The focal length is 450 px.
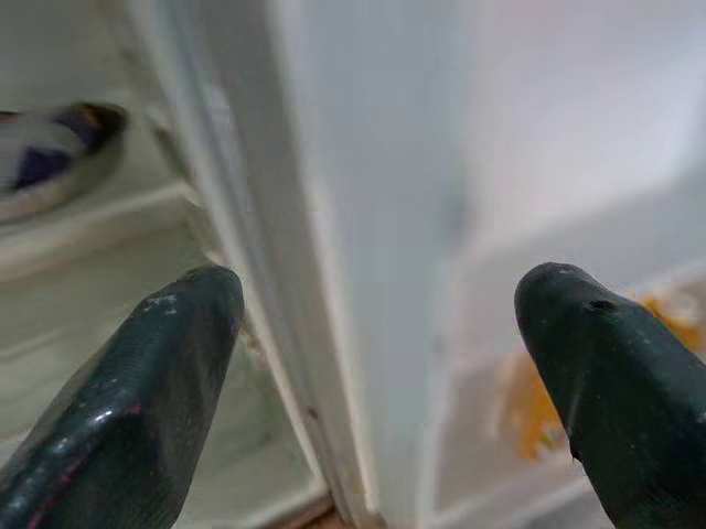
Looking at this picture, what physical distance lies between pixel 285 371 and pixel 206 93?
0.223 metres

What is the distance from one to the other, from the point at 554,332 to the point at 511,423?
42.4 cm

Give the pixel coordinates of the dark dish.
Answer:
[51,165]

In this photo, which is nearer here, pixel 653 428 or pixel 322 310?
pixel 653 428

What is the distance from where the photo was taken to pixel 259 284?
0.292 meters

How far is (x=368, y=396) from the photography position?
0.305 meters

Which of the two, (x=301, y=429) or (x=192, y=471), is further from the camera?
(x=301, y=429)

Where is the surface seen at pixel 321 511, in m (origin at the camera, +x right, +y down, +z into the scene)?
(-0.047, 0.332, 0.605)

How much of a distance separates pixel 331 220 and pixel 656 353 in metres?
0.158

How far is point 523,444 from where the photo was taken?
0.463 m

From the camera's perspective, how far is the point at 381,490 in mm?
424

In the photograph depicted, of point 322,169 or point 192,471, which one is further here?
point 322,169

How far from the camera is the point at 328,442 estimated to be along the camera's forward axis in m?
0.431

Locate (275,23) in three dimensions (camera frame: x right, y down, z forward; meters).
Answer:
(-0.027, -0.079, 0.147)

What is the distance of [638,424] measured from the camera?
0.208ft

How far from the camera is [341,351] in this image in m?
0.283

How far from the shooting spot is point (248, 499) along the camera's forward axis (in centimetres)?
58.7
